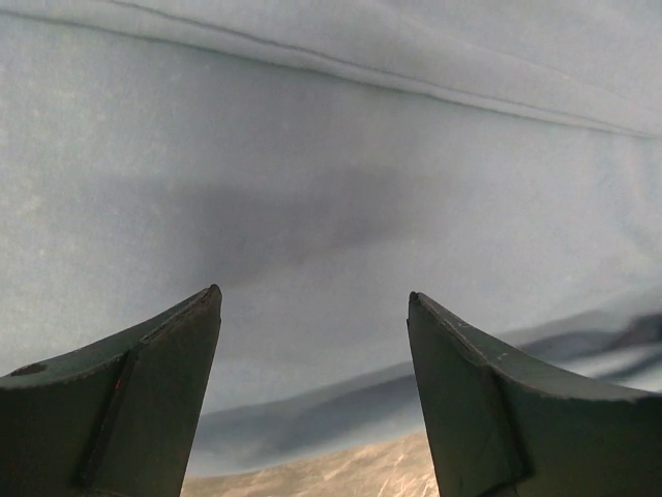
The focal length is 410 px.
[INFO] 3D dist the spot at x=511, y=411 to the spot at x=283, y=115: 14 cm
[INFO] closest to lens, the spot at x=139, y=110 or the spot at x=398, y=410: the spot at x=139, y=110
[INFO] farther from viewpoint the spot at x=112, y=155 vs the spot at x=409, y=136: the spot at x=409, y=136
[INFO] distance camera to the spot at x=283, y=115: 17 cm
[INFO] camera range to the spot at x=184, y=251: 18 cm
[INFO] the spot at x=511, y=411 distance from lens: 7 cm
